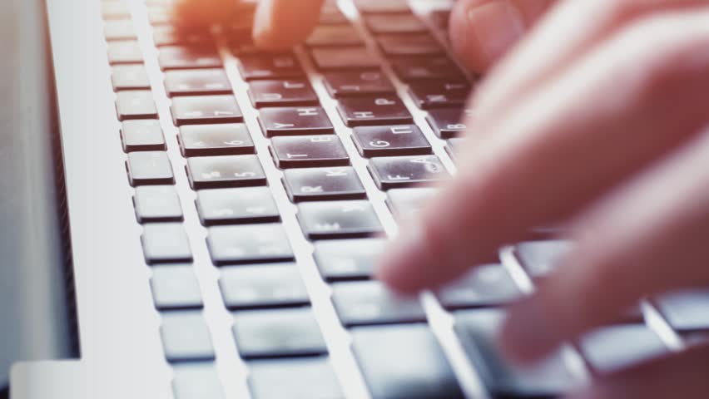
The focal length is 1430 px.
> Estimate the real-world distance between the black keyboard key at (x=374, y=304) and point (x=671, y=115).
6.0 centimetres
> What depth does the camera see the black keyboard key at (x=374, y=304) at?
23.7 centimetres
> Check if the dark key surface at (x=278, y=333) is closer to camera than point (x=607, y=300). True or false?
false
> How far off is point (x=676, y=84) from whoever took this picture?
20.8 centimetres
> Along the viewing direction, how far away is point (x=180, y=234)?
25.3 centimetres
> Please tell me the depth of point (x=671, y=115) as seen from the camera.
20.8 centimetres
